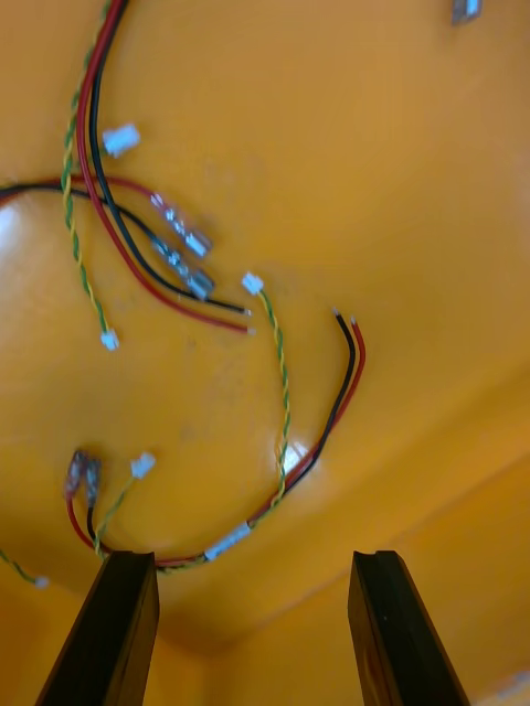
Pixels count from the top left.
What's the straight distance from the spot at (215, 635) over to the spot at (457, 539)?
A) 13.0cm
B) 5.7cm
C) 8.6cm
A) 13.0cm
Of the spot at (215, 635) and the spot at (336, 286), which one is farther from the camera?
A) the spot at (336, 286)
B) the spot at (215, 635)
B) the spot at (215, 635)
Which is at a greater distance from the camera, the spot at (205, 588) or the spot at (493, 424)?
A) the spot at (205, 588)
B) the spot at (493, 424)
A) the spot at (205, 588)
Estimate the camera's range to the spot at (289, 103).
A) 11.5cm
B) 7.0cm
A) 11.5cm
